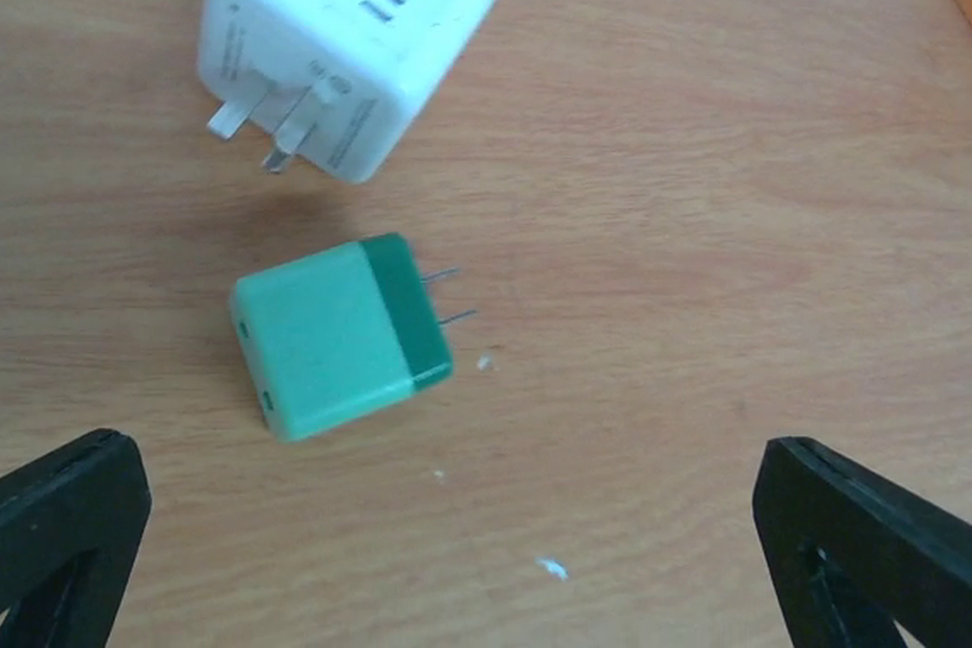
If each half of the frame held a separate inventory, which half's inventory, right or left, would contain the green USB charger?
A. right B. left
B
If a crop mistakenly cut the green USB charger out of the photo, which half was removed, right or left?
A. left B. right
A
